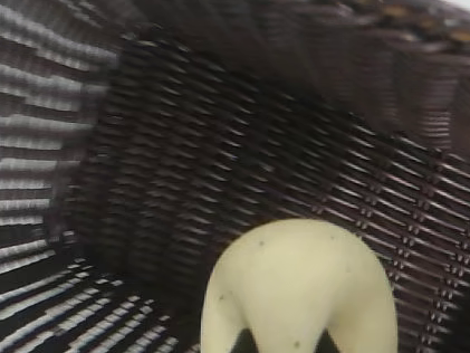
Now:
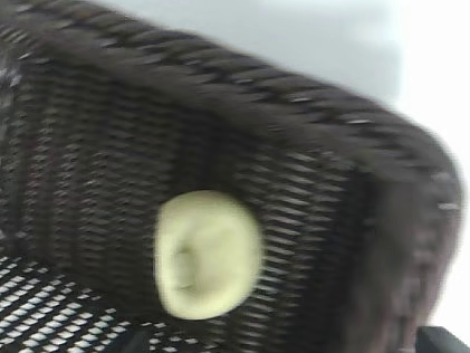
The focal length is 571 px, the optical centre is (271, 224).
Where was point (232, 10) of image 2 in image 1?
out of view
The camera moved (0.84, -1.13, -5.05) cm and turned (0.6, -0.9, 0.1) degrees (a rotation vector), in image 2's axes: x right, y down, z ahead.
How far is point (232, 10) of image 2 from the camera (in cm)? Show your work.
In image 1: out of view, so can't triangulate
Depth by eye ~ 30.3 cm
